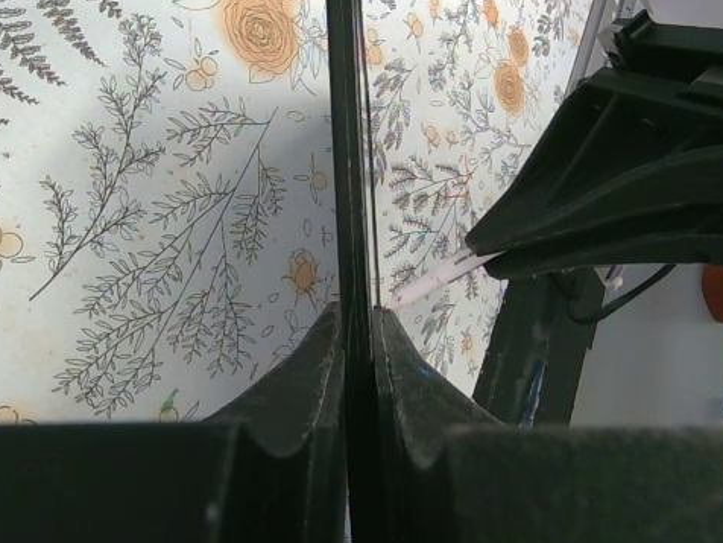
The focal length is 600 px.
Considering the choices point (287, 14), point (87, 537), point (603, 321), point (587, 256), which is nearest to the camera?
point (87, 537)

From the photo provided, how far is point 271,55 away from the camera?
282 millimetres

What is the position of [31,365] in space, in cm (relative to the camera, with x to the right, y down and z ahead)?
(-11.2, 3.2, 20.4)

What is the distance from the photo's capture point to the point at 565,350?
46.3cm

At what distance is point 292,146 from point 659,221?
0.17m

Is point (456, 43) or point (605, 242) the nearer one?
point (605, 242)

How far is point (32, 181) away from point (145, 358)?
0.249ft

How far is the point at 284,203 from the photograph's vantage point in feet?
0.93

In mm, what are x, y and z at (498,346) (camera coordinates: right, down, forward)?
(92, 50, 401)

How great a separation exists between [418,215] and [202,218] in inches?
5.56

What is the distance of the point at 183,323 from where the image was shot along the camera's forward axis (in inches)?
9.58

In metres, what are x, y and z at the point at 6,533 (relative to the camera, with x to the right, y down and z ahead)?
(-0.018, 0.013, 0.031)

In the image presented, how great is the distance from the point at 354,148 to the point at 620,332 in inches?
19.61

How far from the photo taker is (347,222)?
0.11m

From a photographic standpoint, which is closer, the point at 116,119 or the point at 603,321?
the point at 116,119

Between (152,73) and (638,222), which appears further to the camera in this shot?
(152,73)

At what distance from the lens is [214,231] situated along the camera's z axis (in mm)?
256

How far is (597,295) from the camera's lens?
50.8 centimetres

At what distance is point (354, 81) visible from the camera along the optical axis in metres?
0.11

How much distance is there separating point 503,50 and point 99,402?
1.172 ft

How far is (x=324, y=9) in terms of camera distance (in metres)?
0.31

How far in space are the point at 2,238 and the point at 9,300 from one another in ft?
0.07

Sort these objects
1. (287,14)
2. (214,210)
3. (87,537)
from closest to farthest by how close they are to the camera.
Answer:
(87,537)
(214,210)
(287,14)
